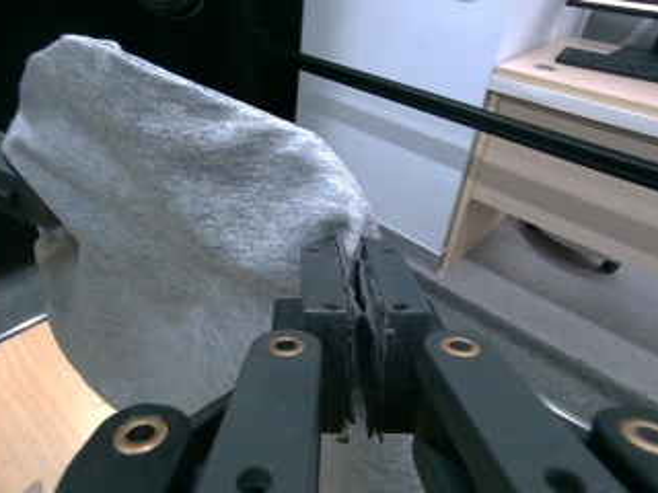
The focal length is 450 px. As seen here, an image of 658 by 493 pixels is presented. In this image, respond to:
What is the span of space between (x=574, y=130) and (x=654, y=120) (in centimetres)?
16.9

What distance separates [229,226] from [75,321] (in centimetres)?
11.6

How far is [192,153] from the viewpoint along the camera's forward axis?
0.129m

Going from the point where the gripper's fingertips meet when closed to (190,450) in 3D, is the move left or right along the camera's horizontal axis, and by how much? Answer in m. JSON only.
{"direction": "left", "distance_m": 0.021}

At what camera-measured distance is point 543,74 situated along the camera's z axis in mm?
1197

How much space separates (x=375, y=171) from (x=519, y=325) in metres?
0.717

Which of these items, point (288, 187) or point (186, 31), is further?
point (186, 31)

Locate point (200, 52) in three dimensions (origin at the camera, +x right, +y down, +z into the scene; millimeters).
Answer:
(-412, -622, 1405)

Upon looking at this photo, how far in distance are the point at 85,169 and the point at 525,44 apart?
1464 millimetres

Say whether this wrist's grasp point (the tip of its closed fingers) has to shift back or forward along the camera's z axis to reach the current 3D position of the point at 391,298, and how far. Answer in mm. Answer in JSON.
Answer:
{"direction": "back", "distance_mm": 31}

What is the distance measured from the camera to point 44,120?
0.527 feet

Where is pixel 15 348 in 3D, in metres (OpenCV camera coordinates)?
(-0.393, 0.128, 0.537)

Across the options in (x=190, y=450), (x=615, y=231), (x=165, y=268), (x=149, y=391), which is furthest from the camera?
(x=615, y=231)

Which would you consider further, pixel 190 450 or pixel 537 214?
pixel 537 214

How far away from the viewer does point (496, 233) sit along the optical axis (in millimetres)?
1882

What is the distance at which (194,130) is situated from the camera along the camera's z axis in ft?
0.414

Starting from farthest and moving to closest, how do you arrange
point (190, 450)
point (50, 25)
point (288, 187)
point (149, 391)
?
point (50, 25) → point (149, 391) → point (288, 187) → point (190, 450)

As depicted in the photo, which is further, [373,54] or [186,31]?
[373,54]

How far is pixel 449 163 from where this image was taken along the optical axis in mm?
1443

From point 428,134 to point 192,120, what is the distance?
4.599ft

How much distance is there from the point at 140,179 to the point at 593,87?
1.283 m

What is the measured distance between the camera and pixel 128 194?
153 mm

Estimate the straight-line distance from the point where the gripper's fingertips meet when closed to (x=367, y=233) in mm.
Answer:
17

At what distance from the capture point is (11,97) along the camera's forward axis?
1121 mm

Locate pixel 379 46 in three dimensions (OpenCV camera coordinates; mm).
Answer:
(158, -635, 1419)

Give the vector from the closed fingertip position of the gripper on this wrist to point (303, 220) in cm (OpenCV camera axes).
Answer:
(-1.1, -1.5, 0.8)

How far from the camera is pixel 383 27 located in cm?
138.6
